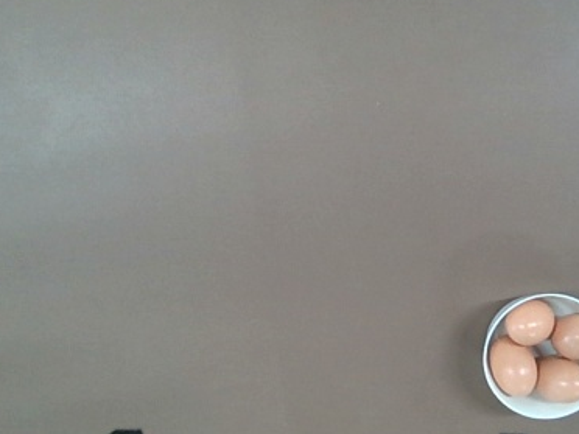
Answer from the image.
[request] Given a 9 cm finger opening, is the orange-brown egg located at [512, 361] narrow enough? (yes/no)
[reply] yes
[request] If the orange-brown egg located at [512, 361] had to go to where the bowl located at [529, 405] is, what would the move be in the camera's left/right, up/down and forward/back directions? Use centimeters.
[reply] right 1.8, down 4.2, forward 0.7
